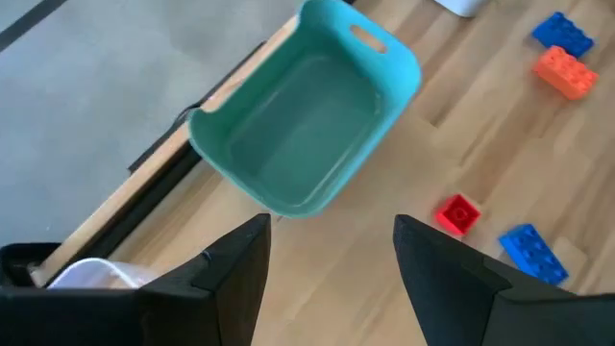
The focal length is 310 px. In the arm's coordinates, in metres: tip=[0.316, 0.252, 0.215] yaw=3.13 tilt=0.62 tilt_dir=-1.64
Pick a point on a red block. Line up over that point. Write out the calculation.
Red block: pixel (457, 214)
Going straight down, the gripper lands at: (312, 252)
Gap right in the picture: about 0.152 m
Gap up in the picture: about 0.037 m
Picture right, in the arm's axes = (cos(yaw), sin(yaw)) = (cos(3.13), sin(3.13)) = (-1.000, 0.012)
Picture up, in the arm's axes = (-sin(yaw), cos(yaw)) = (-0.012, -1.000)
Move = gap right * picture right + gap up * picture up = 0.152 * (-1.000, 0.012) + 0.037 * (-0.012, -1.000) = (-0.152, -0.035) m
New position = tip + move = (0.316, 0.252) + (-0.152, -0.035) = (0.164, 0.217) m
Length of the move = sqrt((-0.152)^2 + (-0.035)^2) = 0.156 m
Lined up to begin with (within 0.02 m)? 0.156 >= 0.02, so no
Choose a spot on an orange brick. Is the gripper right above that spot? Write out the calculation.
Orange brick: pixel (558, 67)
Going straight down, the gripper lands at: (312, 252)
Gap right in the picture: about 0.297 m
Gap up in the picture: about 0.213 m
Picture right, in the arm's axes = (cos(yaw), sin(yaw)) = (cos(3.13), sin(3.13)) = (-1.000, 0.012)
Picture up, in the arm's axes = (-sin(yaw), cos(yaw)) = (-0.012, -1.000)
Move = gap right * picture right + gap up * picture up = 0.297 * (-1.000, 0.012) + 0.213 * (-0.012, -1.000) = (-0.300, -0.209) m
New position = tip + move = (0.316, 0.252) + (-0.300, -0.209) = (0.016, 0.043) m
Length of the move = sqrt((-0.300)^2 + (-0.209)^2) = 0.366 m
Lined up (within 0.02 m)? 0.366 >= 0.02, so no
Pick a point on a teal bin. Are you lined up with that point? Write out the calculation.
Teal bin: pixel (295, 130)
Going straight down, the gripper lands at: (312, 252)
Gap right in the picture: about -0.019 m
Gap up in the picture: about 0.133 m
Picture right, in the arm's axes = (cos(yaw), sin(yaw)) = (cos(3.13), sin(3.13)) = (-1.000, 0.012)
Picture up, in the arm's axes = (-sin(yaw), cos(yaw)) = (-0.012, -1.000)
Move = gap right * picture right + gap up * picture up = -0.019 * (-1.000, 0.012) + 0.133 * (-0.012, -1.000) = (0.017, -0.133) m
New position = tip + move = (0.316, 0.252) + (0.017, -0.133) = (0.333, 0.119) m
Length of the move = sqrt(0.017^2 + (-0.133)^2) = 0.134 m
Lined up (within 0.02 m)? 0.134 >= 0.02, so no
